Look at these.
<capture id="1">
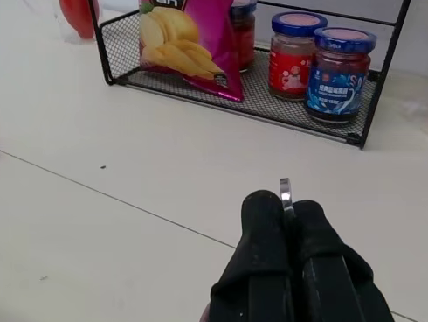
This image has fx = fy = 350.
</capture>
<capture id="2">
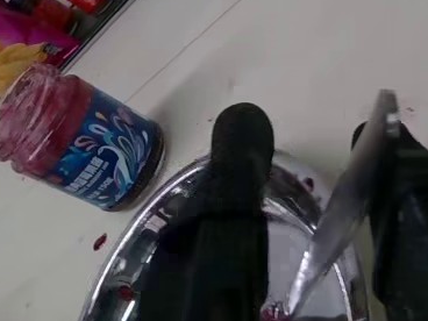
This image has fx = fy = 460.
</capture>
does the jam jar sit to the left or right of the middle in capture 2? left
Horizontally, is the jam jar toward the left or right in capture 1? right
